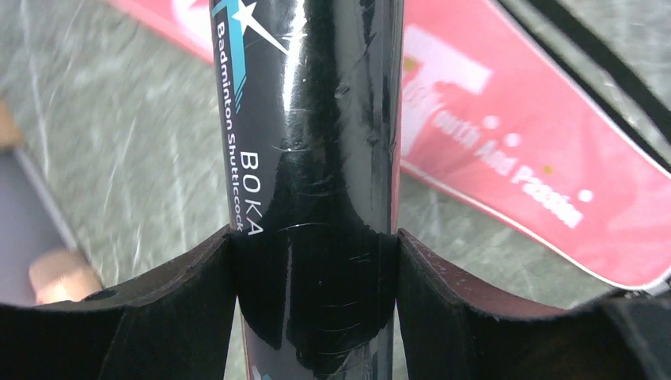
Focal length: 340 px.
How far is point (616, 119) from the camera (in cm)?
28.3
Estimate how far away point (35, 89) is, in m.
0.322
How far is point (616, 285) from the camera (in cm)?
29.0
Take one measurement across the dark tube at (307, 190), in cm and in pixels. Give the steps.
Physical size ~ 5.6 cm
Endpoints: (228, 190), (396, 190)
Size in the image = 396 - 228 = 168 px
